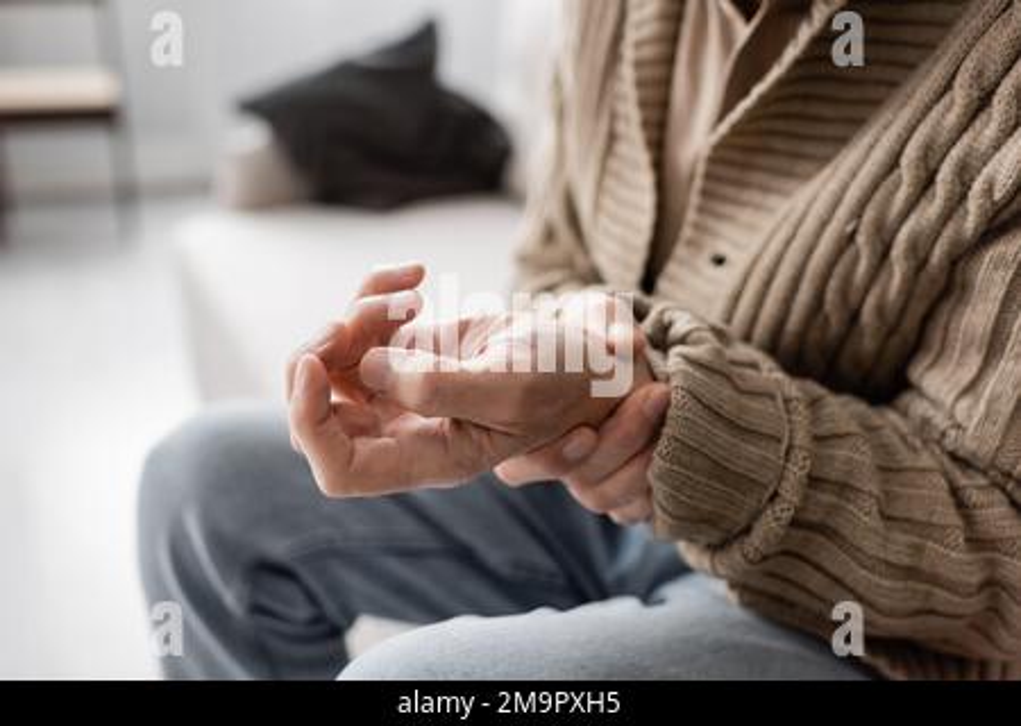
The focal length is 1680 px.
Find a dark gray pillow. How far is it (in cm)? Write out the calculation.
Pixel: (384, 130)
Edges: (241, 105), (509, 148)
Size in the image = sqrt((509 - 241)^2 + (148 - 105)^2) = 271 px
Physical size ≈ 35.8 cm
Depth = focal length * physical size / size in the image = 1680 * 35.8 / 271 = 221.9 cm
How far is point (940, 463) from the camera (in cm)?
105.5
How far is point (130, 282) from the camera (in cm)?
267.9
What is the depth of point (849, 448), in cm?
105.2
